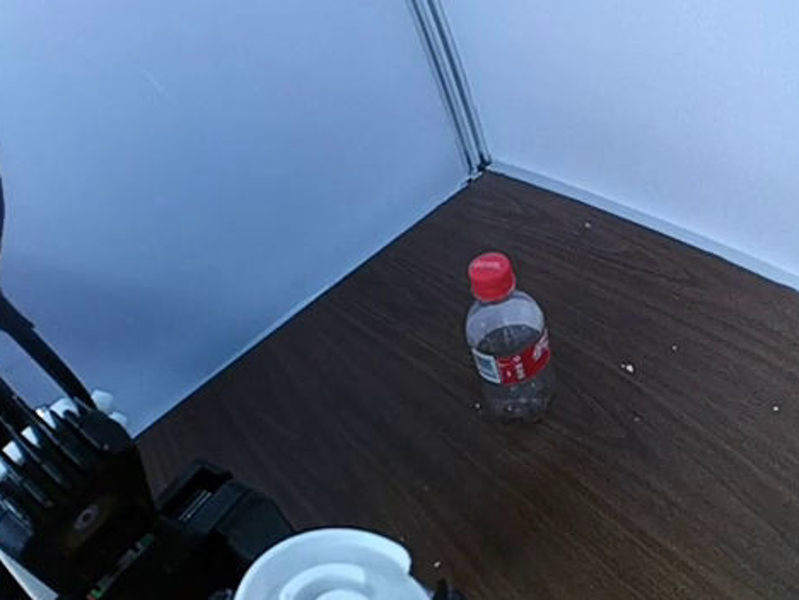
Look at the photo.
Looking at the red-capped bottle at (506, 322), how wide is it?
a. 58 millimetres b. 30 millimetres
a.
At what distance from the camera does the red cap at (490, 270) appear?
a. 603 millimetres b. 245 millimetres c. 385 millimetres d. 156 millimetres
c.
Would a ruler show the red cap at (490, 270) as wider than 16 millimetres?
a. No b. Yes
b.
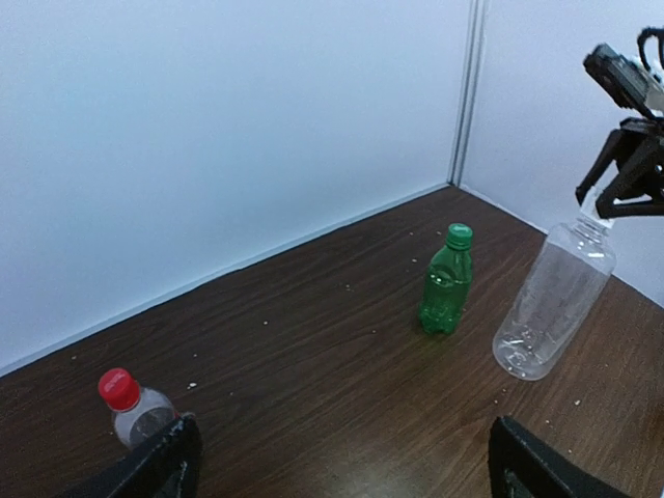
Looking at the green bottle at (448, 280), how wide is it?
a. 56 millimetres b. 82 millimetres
a.
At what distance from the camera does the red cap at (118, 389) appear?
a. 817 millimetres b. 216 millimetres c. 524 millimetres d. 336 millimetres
b.
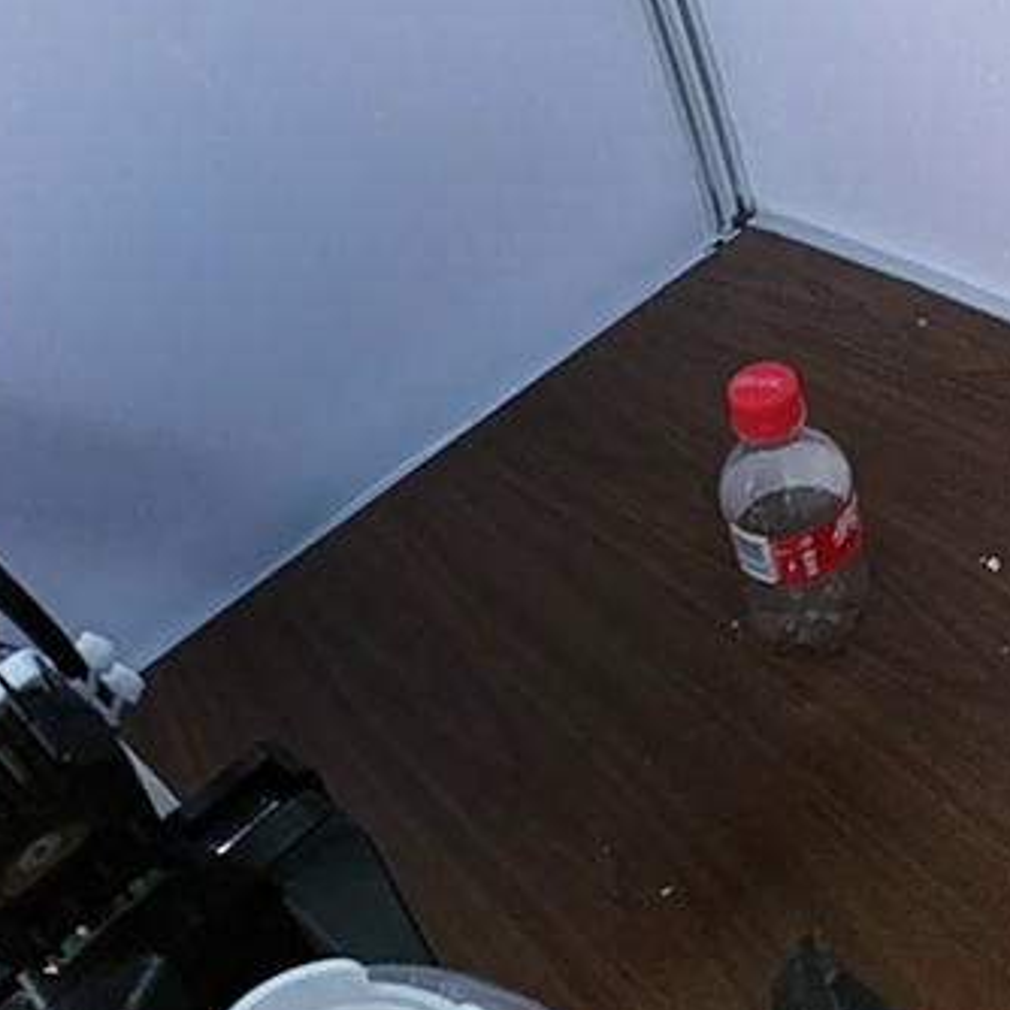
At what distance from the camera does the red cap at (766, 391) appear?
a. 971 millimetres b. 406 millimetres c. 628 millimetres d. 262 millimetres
b.
